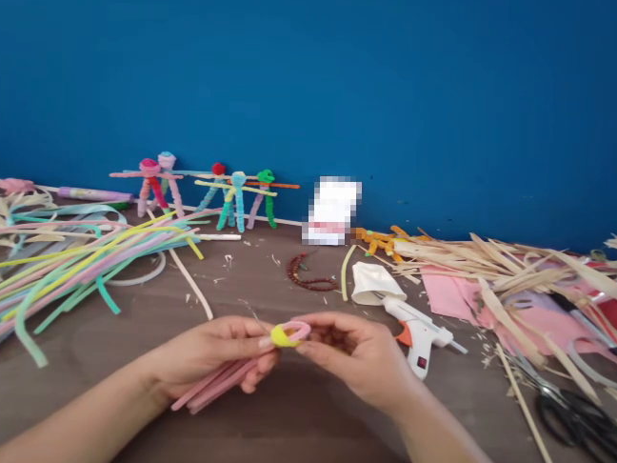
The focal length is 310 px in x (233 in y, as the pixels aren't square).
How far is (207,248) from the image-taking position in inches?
18.76

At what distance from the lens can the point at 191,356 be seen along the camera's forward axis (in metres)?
0.260

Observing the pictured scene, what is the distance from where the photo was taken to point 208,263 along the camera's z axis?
455 mm

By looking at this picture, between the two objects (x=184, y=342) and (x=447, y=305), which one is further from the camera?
(x=447, y=305)

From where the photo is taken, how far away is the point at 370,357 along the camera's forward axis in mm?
268

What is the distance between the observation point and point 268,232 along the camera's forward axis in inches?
21.41

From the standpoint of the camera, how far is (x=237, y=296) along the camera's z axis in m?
0.420

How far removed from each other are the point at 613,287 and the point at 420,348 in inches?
14.61

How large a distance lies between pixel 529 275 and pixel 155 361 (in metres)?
0.577

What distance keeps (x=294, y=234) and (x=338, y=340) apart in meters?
0.280

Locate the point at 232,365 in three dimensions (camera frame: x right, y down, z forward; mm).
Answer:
(-67, 156, 290)

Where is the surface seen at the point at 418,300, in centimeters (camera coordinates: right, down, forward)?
(16.5, 13.7, 48.4)

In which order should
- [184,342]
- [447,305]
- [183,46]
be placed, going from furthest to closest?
[183,46] > [447,305] > [184,342]

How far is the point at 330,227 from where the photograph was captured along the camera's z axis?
567 millimetres

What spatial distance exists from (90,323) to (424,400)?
0.347 m

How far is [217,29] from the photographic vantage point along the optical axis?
1.068m

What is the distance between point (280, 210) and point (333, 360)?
0.334 metres

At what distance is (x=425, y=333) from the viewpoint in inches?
16.29

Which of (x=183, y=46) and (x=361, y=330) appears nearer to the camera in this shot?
(x=361, y=330)

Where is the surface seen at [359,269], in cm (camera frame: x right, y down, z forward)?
(7.6, 7.4, 47.4)

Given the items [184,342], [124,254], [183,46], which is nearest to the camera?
[184,342]

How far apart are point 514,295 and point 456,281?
0.102 meters

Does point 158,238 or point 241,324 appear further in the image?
point 158,238
